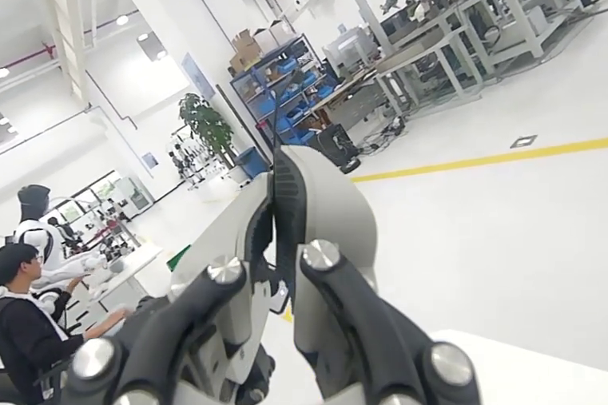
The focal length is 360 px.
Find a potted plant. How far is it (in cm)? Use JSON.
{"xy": [196, 113], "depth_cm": 502.5}
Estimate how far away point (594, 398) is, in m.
0.358
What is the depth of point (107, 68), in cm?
615.1
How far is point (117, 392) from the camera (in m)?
0.063
